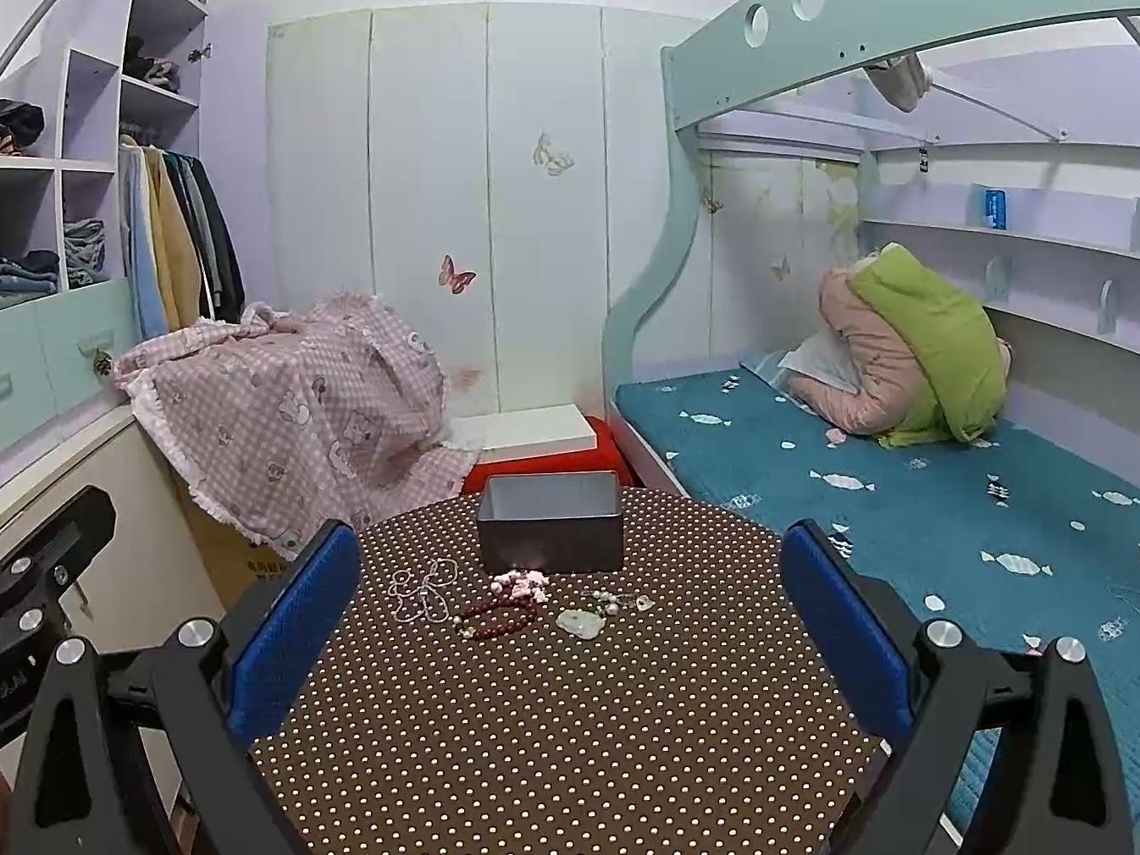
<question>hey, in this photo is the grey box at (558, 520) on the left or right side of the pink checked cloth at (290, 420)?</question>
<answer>Right</answer>
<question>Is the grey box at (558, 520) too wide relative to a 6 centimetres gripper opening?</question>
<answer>Yes</answer>
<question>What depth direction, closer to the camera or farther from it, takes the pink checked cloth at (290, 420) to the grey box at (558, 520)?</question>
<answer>Closer</answer>
